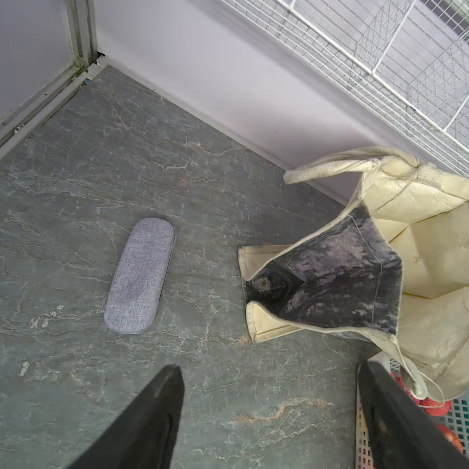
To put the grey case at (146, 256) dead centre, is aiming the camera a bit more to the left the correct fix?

Yes

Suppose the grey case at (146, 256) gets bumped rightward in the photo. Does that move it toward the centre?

Yes

